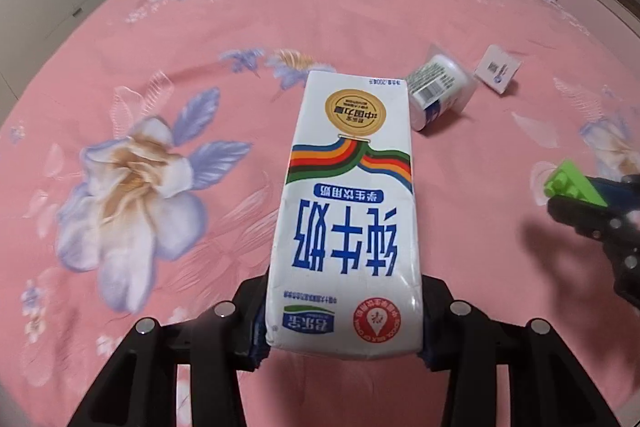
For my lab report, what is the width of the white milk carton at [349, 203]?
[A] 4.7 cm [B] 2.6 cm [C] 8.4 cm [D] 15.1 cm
A
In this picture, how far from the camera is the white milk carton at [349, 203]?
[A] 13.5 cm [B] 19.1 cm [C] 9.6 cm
C
